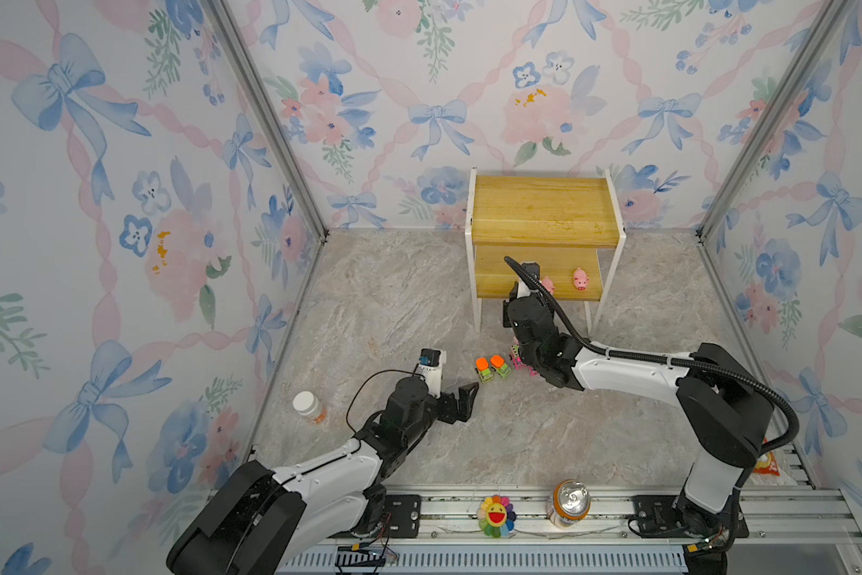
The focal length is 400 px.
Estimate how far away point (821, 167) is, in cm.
82.6
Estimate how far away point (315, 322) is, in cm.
102.8
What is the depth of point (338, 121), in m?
0.98
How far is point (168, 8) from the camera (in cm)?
67.6
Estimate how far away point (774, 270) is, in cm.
96.7
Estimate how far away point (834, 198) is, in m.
0.80
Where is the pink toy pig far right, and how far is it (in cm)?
(581, 277), 88.2 cm
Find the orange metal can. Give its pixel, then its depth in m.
(569, 501), 0.677 m
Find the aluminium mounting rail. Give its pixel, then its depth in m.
(464, 530), 0.747 m
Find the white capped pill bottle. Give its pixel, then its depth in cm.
(306, 403), 81.9 cm
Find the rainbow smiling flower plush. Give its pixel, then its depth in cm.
(497, 515), 75.1 cm
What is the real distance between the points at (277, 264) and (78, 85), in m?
0.58
